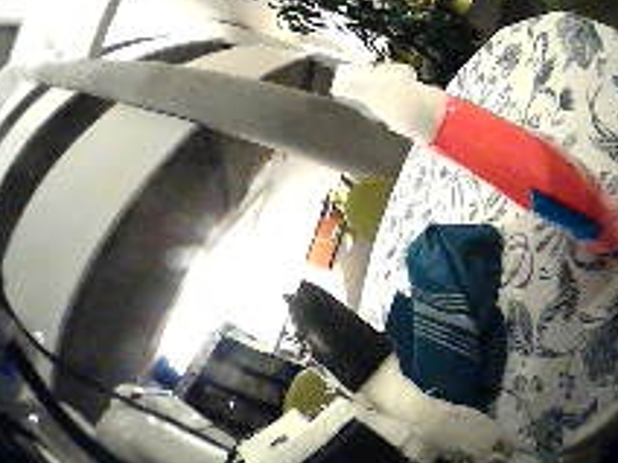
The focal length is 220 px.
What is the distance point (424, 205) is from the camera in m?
0.557

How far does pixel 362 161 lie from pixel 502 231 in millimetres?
1804

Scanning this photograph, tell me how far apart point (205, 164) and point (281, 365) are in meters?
3.537

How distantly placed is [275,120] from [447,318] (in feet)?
6.685

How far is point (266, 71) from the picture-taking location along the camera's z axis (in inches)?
108.53

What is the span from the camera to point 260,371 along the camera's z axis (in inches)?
140.98

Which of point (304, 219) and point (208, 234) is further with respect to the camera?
point (304, 219)

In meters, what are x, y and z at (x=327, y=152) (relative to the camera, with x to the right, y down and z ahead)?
(0.178, -0.715, 1.940)

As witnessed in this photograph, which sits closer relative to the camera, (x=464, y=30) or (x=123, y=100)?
(x=464, y=30)

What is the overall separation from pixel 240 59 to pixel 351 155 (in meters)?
2.789

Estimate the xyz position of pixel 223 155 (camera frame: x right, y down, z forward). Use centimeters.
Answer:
(-106.6, -90.3, 250.0)

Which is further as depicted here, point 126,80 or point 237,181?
point 237,181

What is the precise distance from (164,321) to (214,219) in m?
1.665

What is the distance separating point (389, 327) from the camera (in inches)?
12.74

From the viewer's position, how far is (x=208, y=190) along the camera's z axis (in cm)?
254.7

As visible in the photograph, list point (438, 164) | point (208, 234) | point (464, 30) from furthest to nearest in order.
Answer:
point (208, 234) → point (464, 30) → point (438, 164)

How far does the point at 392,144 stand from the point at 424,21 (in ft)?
3.548

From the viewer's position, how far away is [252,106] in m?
1.836

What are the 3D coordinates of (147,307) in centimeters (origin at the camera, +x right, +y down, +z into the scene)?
(-187.2, 98.3, 223.5)

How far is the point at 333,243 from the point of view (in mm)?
5575

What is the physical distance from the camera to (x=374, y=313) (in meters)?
0.650

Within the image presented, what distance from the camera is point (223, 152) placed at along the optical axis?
2.474m

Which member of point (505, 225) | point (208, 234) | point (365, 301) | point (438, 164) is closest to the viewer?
point (505, 225)
